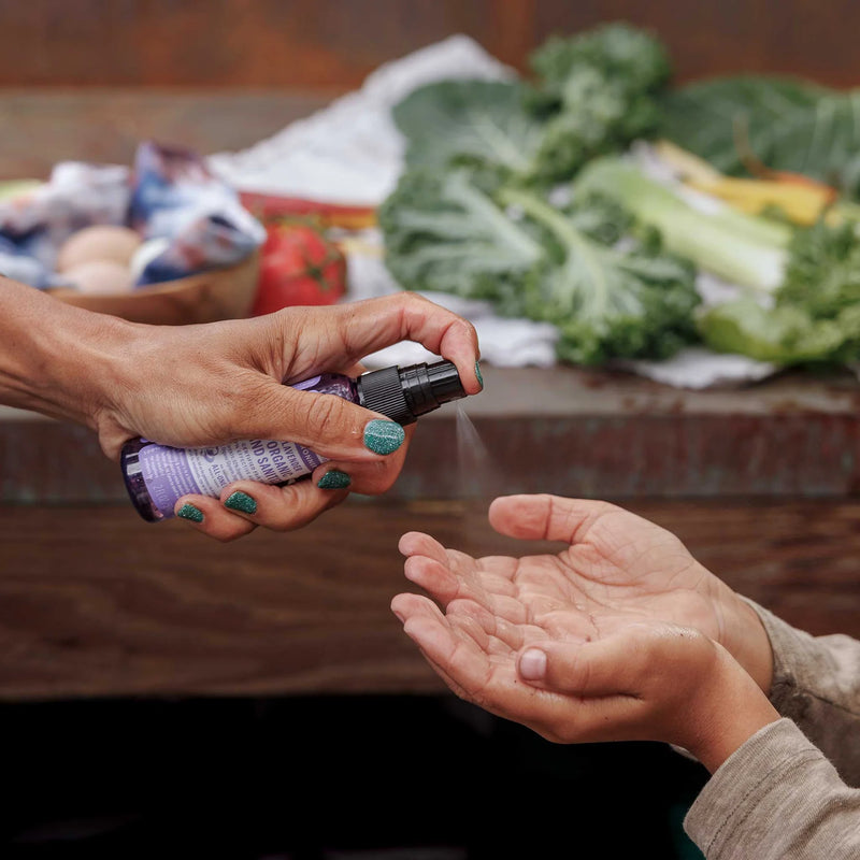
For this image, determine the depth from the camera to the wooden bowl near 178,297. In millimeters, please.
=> Approx. 1242 mm.
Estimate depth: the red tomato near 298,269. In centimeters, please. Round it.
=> Approx. 141 cm.
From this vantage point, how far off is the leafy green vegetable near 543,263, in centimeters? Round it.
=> Approx. 141 cm.
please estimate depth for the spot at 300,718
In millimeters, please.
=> Approx. 1448 mm.
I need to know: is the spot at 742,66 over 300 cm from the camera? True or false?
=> False.
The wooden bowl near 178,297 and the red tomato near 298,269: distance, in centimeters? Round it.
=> Approx. 19 cm.
